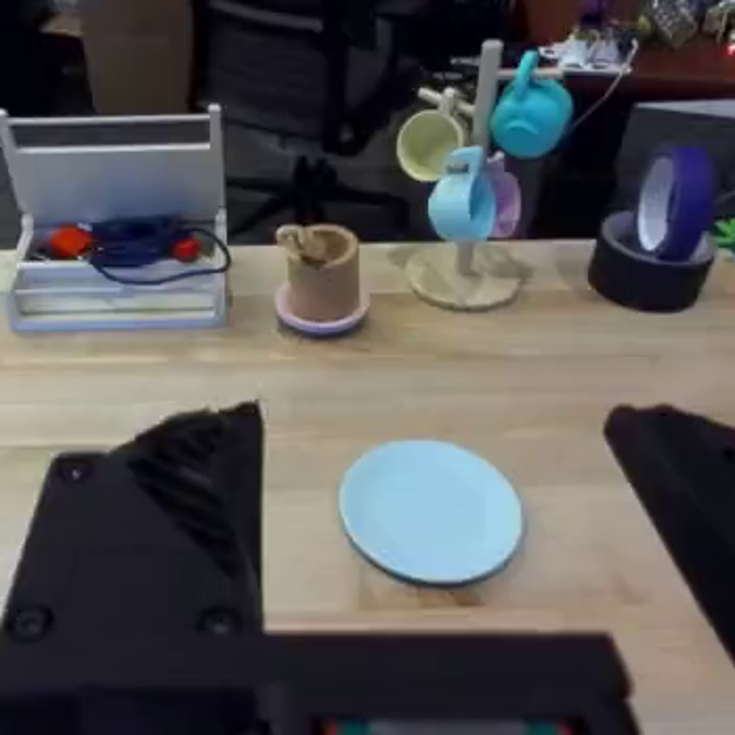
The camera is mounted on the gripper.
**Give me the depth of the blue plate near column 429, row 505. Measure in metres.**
Roughly 0.496 metres.

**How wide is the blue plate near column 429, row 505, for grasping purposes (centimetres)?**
Roughly 11.4 centimetres.

